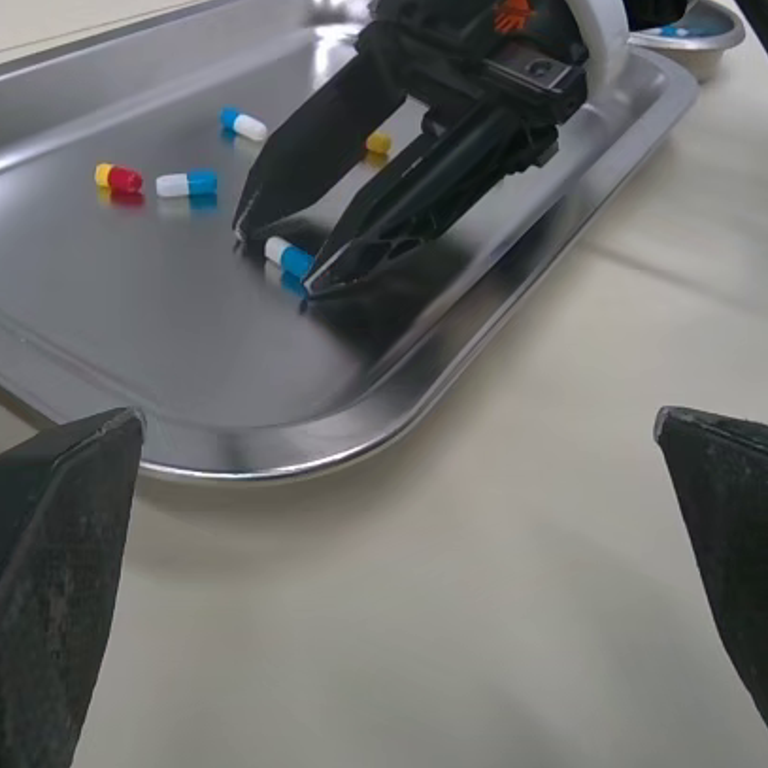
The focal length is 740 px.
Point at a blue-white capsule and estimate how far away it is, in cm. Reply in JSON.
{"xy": [200, 182], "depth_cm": 25.5}
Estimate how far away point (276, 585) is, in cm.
15.2
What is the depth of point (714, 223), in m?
0.275
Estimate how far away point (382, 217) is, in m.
0.201
